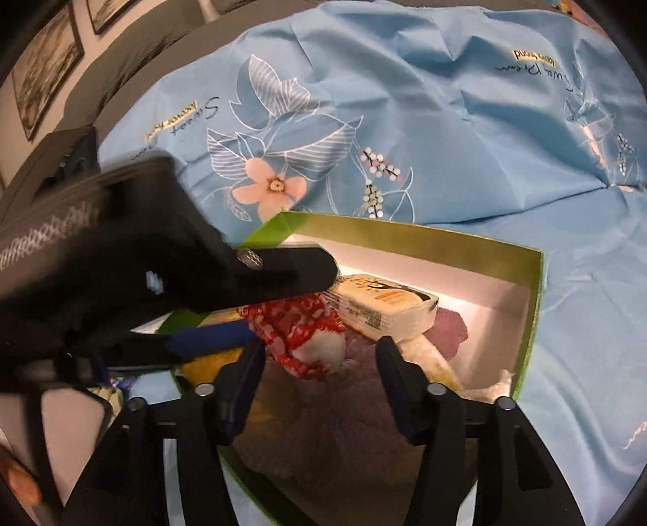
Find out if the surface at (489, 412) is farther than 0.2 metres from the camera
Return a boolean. false
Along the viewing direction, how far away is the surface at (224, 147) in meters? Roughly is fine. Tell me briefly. 0.25 metres, roughly.
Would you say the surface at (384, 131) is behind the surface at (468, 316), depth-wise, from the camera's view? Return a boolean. true
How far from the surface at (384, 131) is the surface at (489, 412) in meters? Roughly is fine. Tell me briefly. About 0.28 metres.
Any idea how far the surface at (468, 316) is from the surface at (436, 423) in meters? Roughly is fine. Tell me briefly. About 0.15 metres.
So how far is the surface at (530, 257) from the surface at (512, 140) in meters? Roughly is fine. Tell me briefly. Looks like 0.26 metres.
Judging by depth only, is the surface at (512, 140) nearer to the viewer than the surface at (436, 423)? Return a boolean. false
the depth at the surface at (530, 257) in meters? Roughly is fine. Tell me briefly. 0.12 metres or so.
